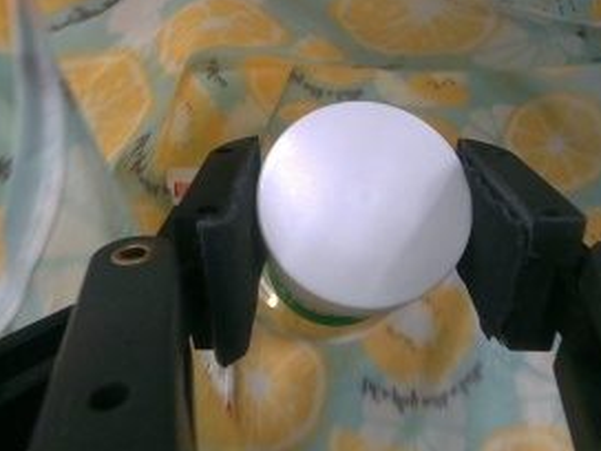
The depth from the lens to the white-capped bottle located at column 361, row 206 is 8.3 centimetres.
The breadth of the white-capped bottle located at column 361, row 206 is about 3.9 centimetres.
